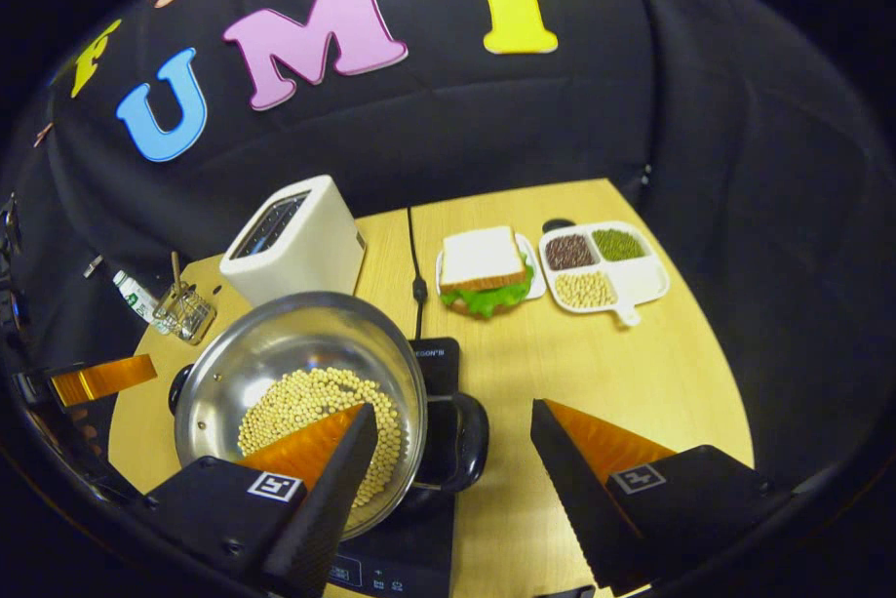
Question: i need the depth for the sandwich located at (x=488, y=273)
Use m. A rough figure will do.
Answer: 0.34 m

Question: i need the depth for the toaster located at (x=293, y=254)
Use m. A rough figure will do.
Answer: 0.32 m

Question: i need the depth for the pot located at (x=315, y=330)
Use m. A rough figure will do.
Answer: 0.27 m

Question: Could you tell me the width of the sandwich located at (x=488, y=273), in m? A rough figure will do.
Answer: 0.11 m

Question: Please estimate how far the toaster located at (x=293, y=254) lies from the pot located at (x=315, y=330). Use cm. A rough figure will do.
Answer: 11 cm

